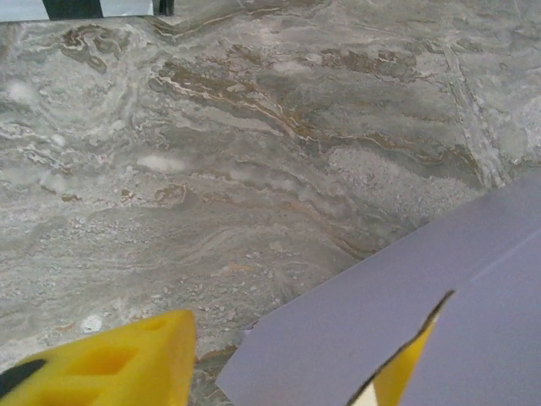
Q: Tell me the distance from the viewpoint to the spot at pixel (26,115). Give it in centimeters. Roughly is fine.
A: 23
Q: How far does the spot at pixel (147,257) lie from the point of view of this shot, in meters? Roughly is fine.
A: 0.22
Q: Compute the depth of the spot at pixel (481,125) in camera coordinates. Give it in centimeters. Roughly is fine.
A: 36
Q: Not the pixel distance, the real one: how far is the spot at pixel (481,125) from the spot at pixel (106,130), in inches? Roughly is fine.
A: 15
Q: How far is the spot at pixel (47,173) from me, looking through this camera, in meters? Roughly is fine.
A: 0.22
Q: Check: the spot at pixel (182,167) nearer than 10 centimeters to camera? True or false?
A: false
